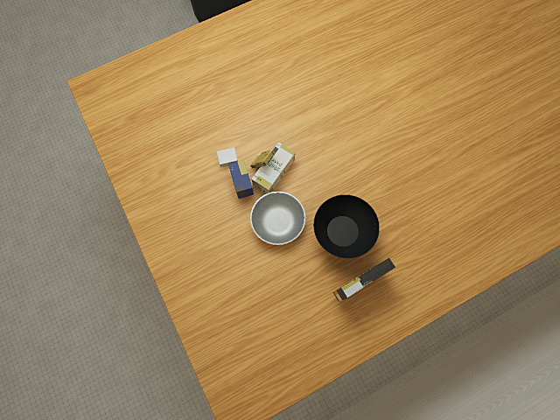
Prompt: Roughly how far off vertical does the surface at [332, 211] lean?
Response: 42 deg.

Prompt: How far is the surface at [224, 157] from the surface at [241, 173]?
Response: 8 centimetres.

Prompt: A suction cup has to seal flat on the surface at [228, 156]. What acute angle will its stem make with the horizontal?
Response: 90 deg.

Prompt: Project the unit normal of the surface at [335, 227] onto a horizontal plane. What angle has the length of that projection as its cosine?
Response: 90 deg.

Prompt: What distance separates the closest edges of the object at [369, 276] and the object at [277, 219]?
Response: 15 centimetres.

